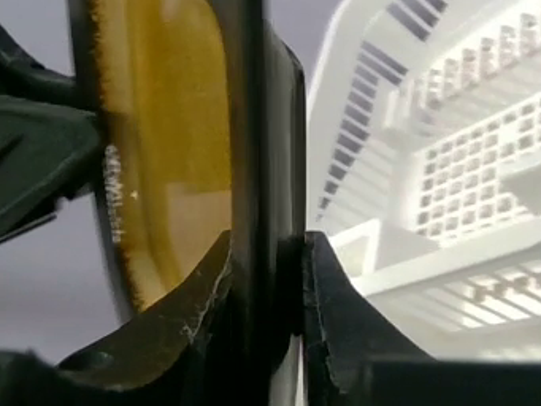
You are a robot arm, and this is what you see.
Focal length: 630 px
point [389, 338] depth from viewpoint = 0.084 meters
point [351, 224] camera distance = 0.634 meters
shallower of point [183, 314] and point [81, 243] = Point [183, 314]
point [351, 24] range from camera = 0.706 meters
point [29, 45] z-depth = 0.675 meters
